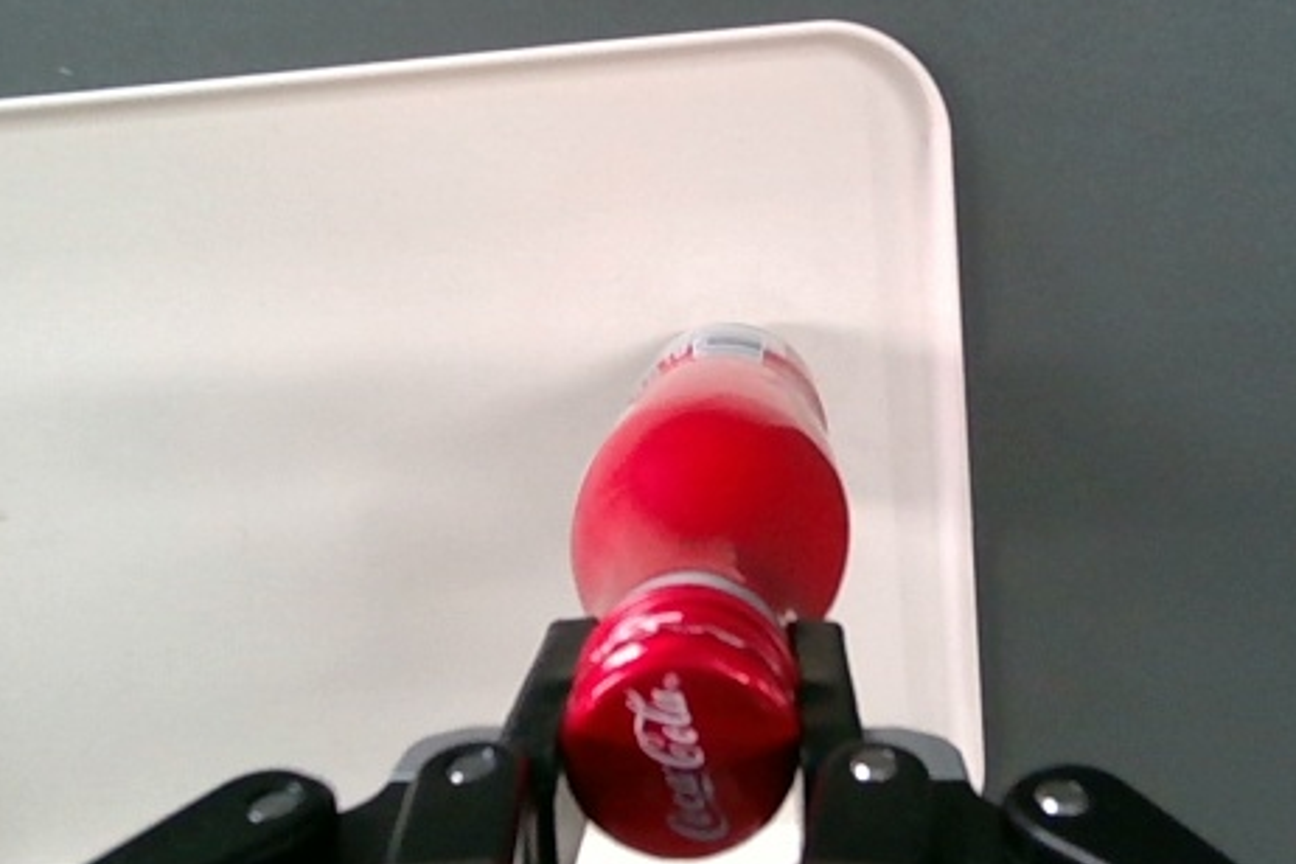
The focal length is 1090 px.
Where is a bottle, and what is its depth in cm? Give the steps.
Location: (711, 540)
Edges: (575, 584), (830, 598)
Apparent size = sqrt((830 - 575)^2 + (598 - 584)^2) = 255 px
Real size: about 4.3 cm
Distance from the camera = focal length * real size / apparent size = 1090 * 4.3 / 255 = 18.4 cm
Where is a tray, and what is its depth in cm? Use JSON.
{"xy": [237, 377], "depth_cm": 33.5}
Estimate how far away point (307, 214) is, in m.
0.33
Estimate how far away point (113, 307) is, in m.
0.33
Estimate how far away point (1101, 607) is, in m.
0.34
